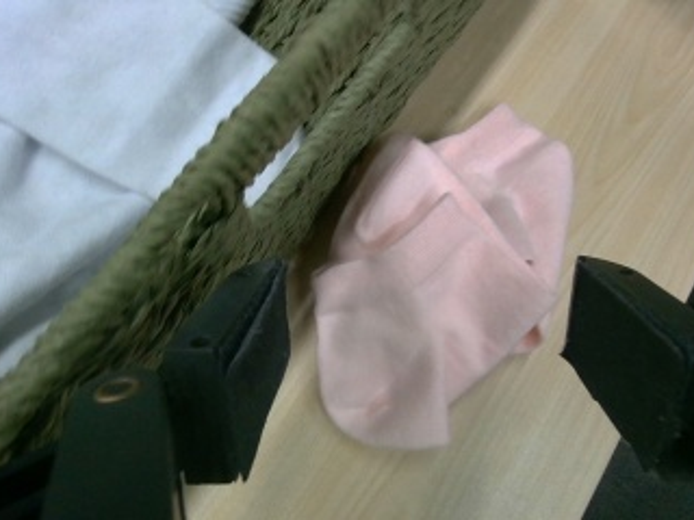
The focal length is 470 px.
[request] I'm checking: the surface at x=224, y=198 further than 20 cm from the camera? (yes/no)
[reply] no
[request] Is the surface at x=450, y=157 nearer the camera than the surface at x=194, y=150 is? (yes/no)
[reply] no
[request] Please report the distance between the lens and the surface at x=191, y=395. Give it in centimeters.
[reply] 6.9 cm
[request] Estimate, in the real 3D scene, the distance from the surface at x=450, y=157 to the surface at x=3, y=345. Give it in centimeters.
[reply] 18.4 cm
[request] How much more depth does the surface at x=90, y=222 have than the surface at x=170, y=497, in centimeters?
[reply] 11.8 cm
